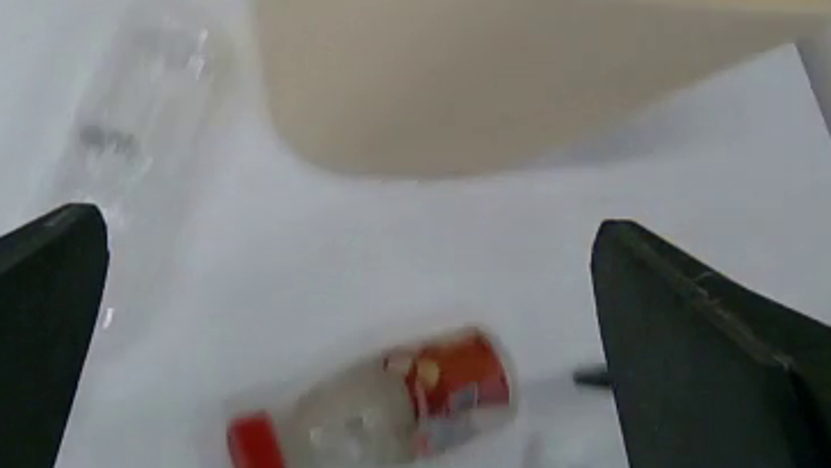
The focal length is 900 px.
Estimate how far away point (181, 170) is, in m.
0.485
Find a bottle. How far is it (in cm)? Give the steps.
Pixel: (414, 400)
Endpoints: (229, 450), (509, 376)
Apparent span = √((509 − 229)² + (450 − 376)²) = 290 px
Actual span ≈ 14.7 cm
Distance from the camera = focal length × actual span / apparent span = 900 × 14.7 / 290 = 45.6 cm
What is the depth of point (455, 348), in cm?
46.8
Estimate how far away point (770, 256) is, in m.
0.648
